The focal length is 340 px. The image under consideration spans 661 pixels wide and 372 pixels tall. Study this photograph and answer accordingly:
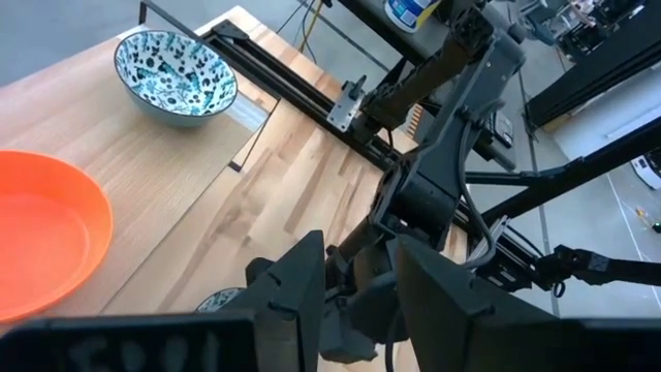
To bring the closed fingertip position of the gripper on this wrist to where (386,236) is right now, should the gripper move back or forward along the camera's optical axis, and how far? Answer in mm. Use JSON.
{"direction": "forward", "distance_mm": 205}

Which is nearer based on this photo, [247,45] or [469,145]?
[469,145]

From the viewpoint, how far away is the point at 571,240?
2.808 meters

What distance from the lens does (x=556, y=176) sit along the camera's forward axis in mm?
635

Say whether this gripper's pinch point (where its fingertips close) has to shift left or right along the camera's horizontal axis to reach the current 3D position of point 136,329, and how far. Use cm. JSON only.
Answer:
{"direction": "left", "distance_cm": 3.1}

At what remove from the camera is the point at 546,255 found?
33.00 inches

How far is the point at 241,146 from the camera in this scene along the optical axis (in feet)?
1.357

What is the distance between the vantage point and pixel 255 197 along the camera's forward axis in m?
0.562

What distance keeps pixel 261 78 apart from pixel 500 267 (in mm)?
730

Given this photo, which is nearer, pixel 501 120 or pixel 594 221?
pixel 501 120

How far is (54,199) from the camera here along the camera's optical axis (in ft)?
0.850

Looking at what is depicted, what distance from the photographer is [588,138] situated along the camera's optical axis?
364.9cm

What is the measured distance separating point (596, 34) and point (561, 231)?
2.256 metres

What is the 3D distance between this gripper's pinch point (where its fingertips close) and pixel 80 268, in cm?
25.0

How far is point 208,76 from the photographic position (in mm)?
393

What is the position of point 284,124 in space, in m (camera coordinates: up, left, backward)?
(0.131, 0.100, -0.684)

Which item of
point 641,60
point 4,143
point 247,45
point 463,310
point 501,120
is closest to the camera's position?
point 463,310

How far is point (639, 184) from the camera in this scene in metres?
4.795

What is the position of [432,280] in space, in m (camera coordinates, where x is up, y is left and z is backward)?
(-0.021, -0.022, -0.075)

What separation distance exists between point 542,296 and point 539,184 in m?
2.028

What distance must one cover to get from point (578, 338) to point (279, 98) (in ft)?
2.361

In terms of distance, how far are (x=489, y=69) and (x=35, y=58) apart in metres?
1.593

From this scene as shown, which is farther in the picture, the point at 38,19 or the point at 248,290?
the point at 38,19

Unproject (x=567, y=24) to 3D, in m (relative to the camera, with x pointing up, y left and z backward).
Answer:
(1.808, -2.578, -3.641)

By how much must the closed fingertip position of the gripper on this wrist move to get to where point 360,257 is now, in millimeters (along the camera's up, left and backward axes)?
(-47, -16, -209)

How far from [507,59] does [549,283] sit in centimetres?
69.9

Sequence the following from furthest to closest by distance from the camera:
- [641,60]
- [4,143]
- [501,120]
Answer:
1. [641,60]
2. [501,120]
3. [4,143]
